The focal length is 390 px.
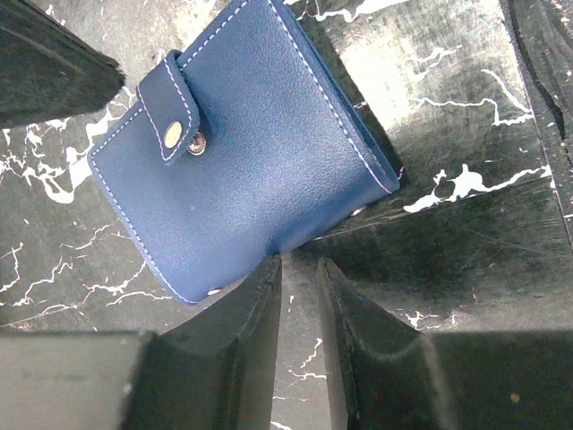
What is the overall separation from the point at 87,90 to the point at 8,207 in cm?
16.4

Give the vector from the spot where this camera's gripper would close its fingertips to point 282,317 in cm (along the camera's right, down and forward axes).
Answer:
(-0.6, 2.5, 1.8)

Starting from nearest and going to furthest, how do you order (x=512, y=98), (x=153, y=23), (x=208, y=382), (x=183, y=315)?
(x=208, y=382), (x=512, y=98), (x=153, y=23), (x=183, y=315)

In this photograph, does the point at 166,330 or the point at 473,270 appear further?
the point at 166,330

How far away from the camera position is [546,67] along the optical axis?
0.12 m

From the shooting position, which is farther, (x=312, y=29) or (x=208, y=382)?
(x=312, y=29)

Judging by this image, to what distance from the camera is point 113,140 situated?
6.09 inches

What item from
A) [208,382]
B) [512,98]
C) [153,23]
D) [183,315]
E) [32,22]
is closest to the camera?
[208,382]

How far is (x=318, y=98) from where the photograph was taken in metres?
0.12

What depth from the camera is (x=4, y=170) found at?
216mm

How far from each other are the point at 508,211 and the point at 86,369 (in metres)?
0.12

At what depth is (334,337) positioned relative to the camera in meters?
0.08

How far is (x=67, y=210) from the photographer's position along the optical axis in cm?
20.4

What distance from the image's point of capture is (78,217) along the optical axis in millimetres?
202

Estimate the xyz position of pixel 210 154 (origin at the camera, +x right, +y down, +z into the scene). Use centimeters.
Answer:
(-2.6, -2.1, 13.7)

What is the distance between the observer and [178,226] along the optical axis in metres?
0.15

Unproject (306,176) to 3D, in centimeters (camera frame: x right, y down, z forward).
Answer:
(0.7, -1.2, 12.5)

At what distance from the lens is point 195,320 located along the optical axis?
8.7 centimetres

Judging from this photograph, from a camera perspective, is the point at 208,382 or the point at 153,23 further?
the point at 153,23

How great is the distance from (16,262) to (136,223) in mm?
127

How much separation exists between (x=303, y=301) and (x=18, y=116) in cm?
11.4

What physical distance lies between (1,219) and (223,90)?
18.2cm

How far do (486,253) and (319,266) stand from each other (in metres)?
0.06

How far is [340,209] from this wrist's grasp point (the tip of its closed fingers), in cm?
3.4

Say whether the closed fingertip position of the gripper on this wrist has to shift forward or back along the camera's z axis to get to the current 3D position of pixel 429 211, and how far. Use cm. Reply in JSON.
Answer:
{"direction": "back", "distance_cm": 1.9}

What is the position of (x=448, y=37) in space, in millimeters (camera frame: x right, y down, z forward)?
(49, -53, 113)

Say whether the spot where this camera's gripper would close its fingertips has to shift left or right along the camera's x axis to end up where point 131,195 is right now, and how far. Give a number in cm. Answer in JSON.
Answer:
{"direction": "left", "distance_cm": 6.7}
